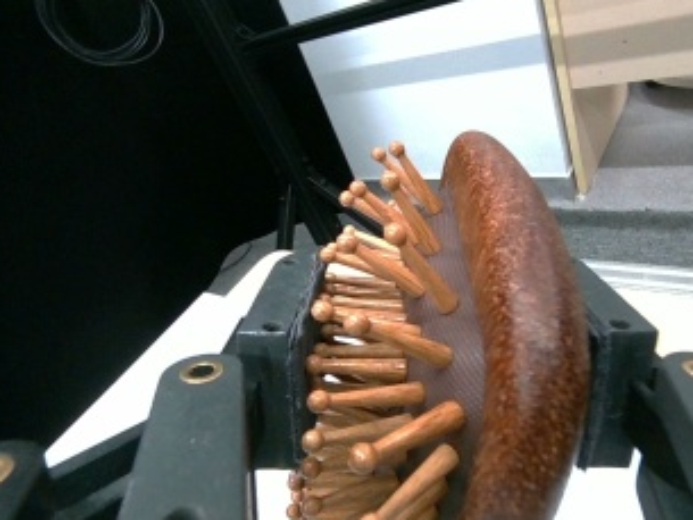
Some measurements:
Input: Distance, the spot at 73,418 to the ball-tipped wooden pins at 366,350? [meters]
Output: about 1.44 m
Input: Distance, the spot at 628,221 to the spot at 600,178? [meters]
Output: about 0.22 m
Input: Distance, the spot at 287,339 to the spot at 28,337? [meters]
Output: about 1.35 m
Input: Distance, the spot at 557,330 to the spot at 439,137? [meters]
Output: about 1.50 m
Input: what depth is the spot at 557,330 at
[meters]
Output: about 0.06 m
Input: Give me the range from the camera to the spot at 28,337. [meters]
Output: about 1.20 m
